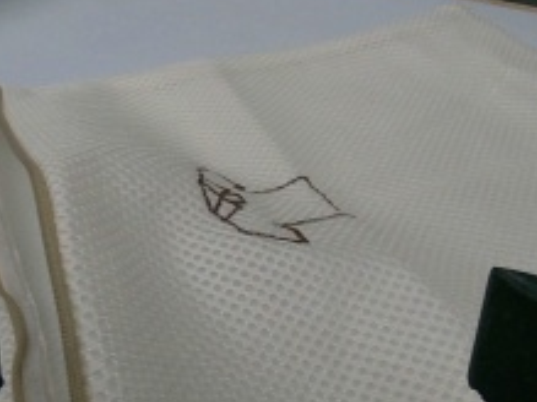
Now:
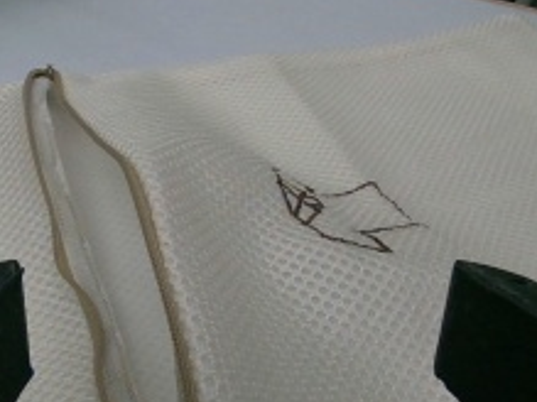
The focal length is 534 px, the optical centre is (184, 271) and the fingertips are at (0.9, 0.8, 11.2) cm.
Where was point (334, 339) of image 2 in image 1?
[247, 330]
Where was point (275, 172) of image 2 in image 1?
[200, 172]
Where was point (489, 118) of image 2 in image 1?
[425, 108]
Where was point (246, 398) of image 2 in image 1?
[138, 389]
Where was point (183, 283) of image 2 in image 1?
[79, 282]
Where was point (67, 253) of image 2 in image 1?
out of view
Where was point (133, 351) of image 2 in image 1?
[50, 352]
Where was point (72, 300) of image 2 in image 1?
out of view
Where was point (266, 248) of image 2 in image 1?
[181, 246]
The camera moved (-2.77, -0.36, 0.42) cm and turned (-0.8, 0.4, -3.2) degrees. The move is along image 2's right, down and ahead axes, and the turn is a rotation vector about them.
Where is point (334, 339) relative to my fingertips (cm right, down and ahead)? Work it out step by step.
Same point in image 1: (247, 330)
Lens distortion: small
Corrected for the turn = (247, 330) rotated by (0.8, -0.4, 3.2) degrees = (240, 326)
Parallax in x = 240 − 334 = -94 px
Pixels from centre = 240 − 184 = 56 px
Depth = (focal length × move right − pixels from centre × move ahead) ÷ parallax = (534 × (-2.77) − 56 × 0.42) ÷ (-94) = (-1479.18 − 23.52) ÷ (-94) = -1502.7 ÷ (-94) = 16.0 cm
Right of the camera = (x − centre x) × depth ÷ focal length = (334 − 184) × 16.0 ÷ 534 = 4.5 cm
Down from the camera = (y − centre y) × depth ÷ focal length = (339 − 271) × 16.0 ÷ 534 = 2.0 cm
Offset = (right, down, depth) − fingertips = (4.5, 2.0, 16.0) − (0.9, 0.8, 11.2) = (3.6, 1.2, 4.8) cm
Would closing now pinch that exact spot? no
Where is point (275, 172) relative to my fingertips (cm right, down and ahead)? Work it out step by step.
Same point in image 1: (200, 172)
Lens distortion: small
Corrected for the turn = (200, 172) rotated by (0.8, -0.4, 3.2) degrees = (202, 165)
Parallax in x = 202 − 275 = -73 px
Pixels from centre = 202 − 184 = 18 px
Depth = (focal length × move right − pixels from centre × move ahead) ÷ parallax = (534 × (-2.77) − 18 × 0.42) ÷ (-73) = (-1479.18 − 7.56) ÷ (-73) = -1486.74 ÷ (-73) = 20.4 cm
Right of the camera = (x − centre x) × depth ÷ focal length = (275 − 184) × 20.4 ÷ 534 = 3.5 cm
Down from the camera = (y − centre y) × depth ÷ focal length = (172 − 271) × 20.4 ÷ 534 = -3.8 cm
Offset = (right, down, depth) − fingertips = (3.5, -3.8, 20.4) − (0.9, 0.8, 11.2) = (2.6, -4.6, 9.2) cm
Would closing now pinch that exact spot? no
